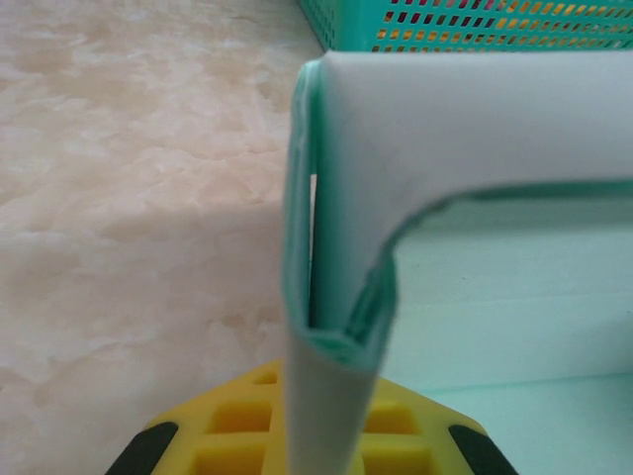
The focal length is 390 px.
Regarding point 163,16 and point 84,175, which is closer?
point 84,175

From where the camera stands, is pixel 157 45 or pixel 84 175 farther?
pixel 157 45

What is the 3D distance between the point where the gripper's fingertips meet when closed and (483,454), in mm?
46

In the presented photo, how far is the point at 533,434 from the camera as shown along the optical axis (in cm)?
13.8

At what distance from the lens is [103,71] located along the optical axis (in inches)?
11.12

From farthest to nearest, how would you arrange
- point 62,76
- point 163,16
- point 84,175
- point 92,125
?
point 163,16
point 62,76
point 92,125
point 84,175

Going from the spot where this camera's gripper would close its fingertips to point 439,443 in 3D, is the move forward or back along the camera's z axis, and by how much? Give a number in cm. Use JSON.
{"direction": "back", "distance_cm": 3.6}

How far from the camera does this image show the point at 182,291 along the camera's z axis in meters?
0.18

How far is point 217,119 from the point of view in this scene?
0.876 feet

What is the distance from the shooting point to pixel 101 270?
183 millimetres

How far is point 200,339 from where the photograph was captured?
0.554 ft

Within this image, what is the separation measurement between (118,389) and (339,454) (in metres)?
0.13

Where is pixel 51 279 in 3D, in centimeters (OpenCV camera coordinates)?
(-11.8, 1.8, 17.6)

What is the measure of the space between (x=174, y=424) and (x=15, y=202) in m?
0.20

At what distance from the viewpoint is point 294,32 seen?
367mm

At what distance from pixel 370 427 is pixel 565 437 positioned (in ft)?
0.37

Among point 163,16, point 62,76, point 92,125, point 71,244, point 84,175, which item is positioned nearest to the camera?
point 71,244

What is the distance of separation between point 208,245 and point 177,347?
56 mm

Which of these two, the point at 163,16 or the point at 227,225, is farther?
the point at 163,16

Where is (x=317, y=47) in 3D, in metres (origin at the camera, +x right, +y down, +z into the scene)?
(0.007, -0.178, 0.356)

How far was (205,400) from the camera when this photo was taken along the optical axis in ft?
0.23

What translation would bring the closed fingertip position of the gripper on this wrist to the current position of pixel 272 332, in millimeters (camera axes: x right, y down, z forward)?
(-18, 7, 82)

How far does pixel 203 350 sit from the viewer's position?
16.6cm

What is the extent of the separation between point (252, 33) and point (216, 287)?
27.0 centimetres

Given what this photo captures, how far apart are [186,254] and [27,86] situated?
0.18 meters

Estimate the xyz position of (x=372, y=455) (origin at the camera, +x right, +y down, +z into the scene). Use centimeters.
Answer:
(0.9, 3.2, 5.8)

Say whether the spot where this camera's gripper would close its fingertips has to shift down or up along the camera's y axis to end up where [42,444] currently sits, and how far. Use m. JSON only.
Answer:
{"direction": "down", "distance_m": 0.038}
